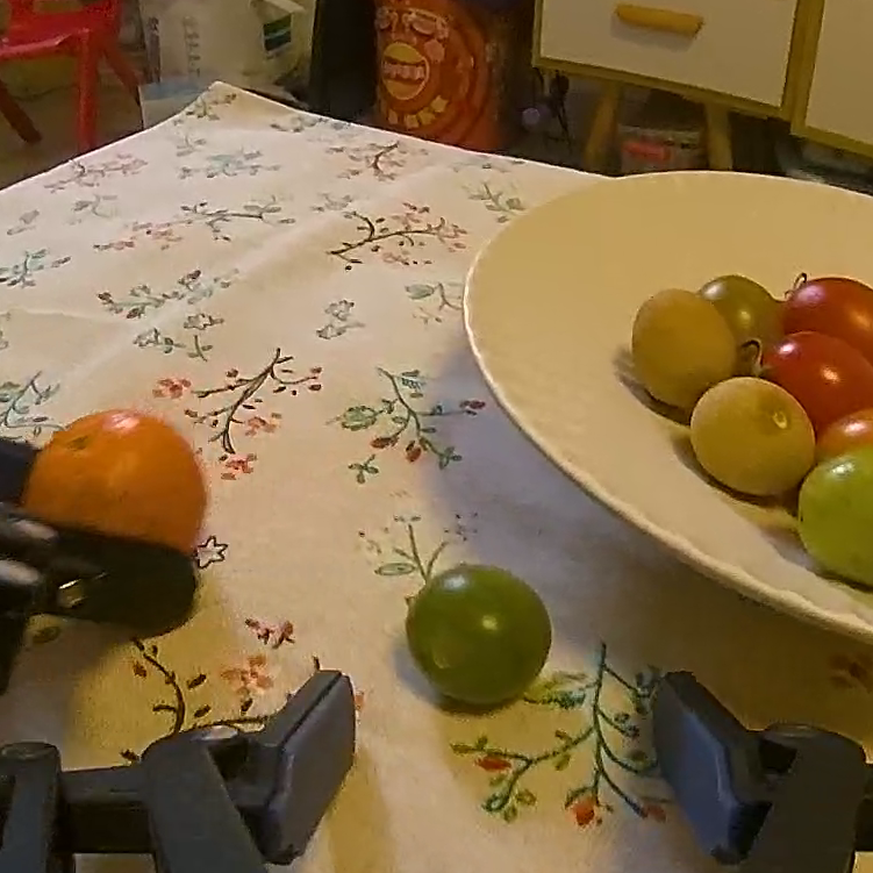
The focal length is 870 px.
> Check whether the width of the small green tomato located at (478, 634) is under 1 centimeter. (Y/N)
N
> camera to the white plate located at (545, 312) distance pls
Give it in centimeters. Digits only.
21.7
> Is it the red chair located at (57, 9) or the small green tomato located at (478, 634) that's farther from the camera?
red chair
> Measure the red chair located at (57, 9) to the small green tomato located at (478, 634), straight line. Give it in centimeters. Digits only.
173.7
